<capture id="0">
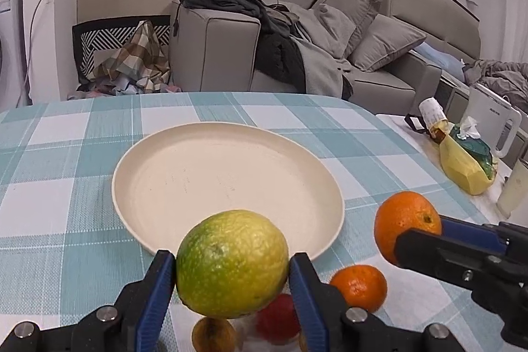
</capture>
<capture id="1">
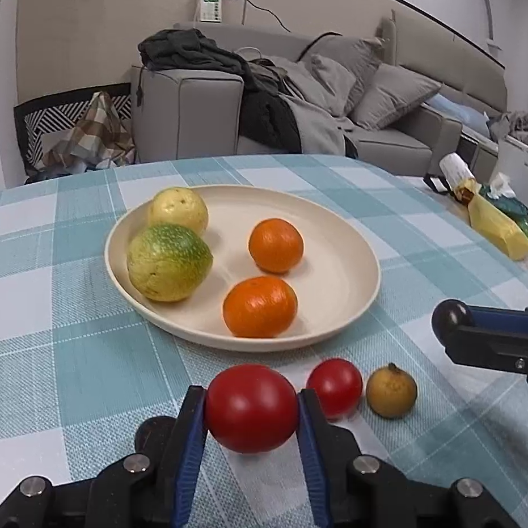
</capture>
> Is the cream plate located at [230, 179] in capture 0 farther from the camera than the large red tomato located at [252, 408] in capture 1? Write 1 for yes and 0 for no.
1
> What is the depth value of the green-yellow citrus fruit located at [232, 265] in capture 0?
approximately 10.4 cm
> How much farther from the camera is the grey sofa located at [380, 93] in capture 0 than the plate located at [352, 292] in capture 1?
94.9 cm
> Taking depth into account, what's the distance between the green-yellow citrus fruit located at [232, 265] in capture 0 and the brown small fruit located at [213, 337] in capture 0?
approximately 6.2 cm
